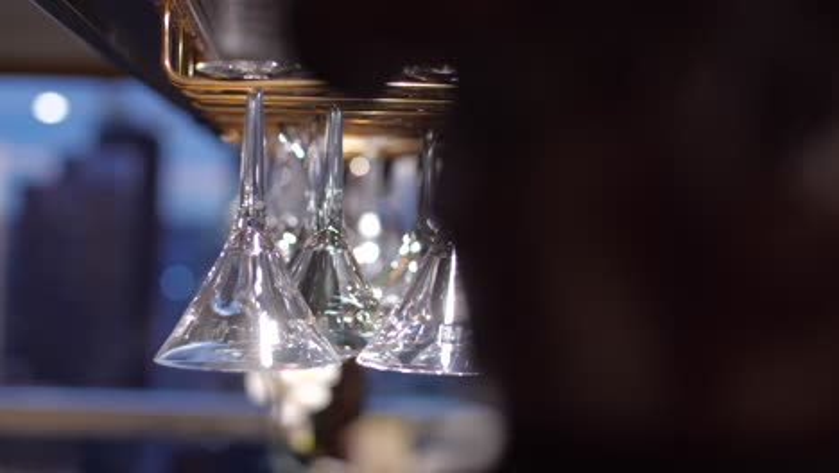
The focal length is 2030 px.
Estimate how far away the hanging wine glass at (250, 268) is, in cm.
126.1
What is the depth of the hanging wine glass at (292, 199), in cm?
164.6
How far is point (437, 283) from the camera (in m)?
1.286
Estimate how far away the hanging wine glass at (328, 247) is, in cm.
137.6
